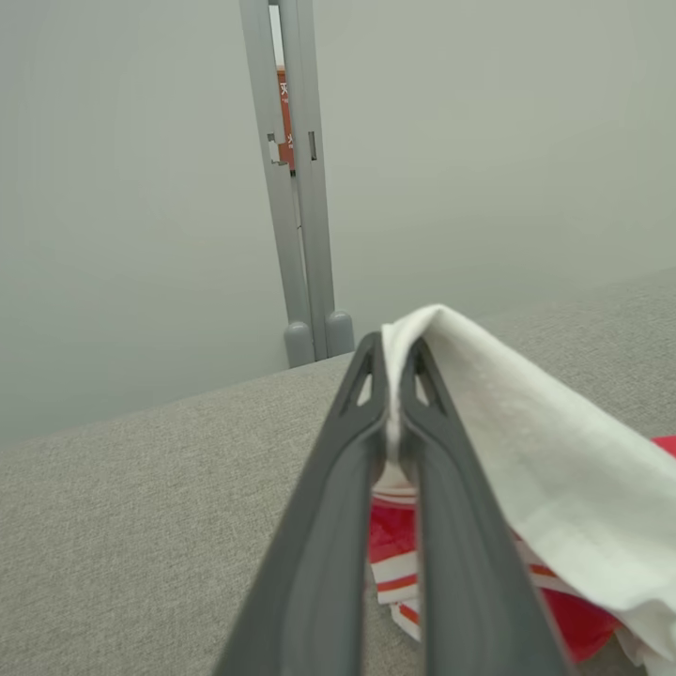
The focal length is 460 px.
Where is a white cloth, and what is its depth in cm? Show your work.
Position in the image: (647, 538)
Edge pixels: (584, 597), (672, 457)
Size in pixels = sqrt((672 - 584)^2 + (597 - 457)^2) = 165 px
Physical size: about 3.9 cm
Distance from the camera = focal length * physical size / size in pixels = 460 * 3.9 / 165 = 10.9 cm
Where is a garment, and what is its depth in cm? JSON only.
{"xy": [618, 505], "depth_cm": 10.5}
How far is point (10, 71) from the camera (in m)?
0.42
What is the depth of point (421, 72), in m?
0.60
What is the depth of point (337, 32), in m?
0.54
